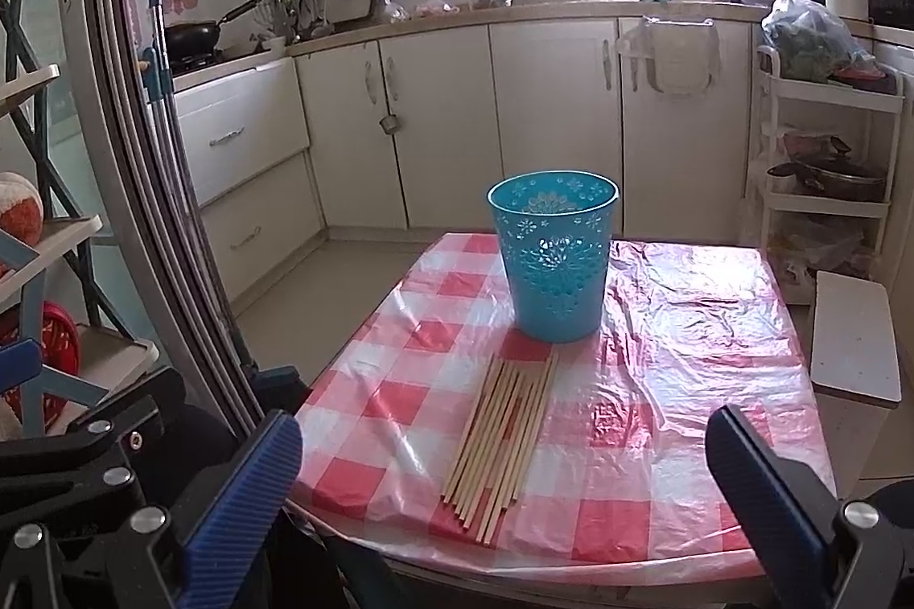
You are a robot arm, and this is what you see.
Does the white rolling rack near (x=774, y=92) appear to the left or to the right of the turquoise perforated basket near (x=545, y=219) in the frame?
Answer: right
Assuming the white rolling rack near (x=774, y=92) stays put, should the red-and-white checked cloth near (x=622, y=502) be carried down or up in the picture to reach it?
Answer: up
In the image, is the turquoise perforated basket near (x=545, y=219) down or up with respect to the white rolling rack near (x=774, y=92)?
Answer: down
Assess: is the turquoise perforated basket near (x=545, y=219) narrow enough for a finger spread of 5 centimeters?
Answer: no
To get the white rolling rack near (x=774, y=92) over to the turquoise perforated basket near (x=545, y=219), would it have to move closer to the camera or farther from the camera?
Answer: closer
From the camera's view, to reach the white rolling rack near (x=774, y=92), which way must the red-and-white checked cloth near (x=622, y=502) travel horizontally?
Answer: right
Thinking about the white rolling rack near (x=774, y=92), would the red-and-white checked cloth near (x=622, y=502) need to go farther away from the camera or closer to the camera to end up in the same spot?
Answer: farther
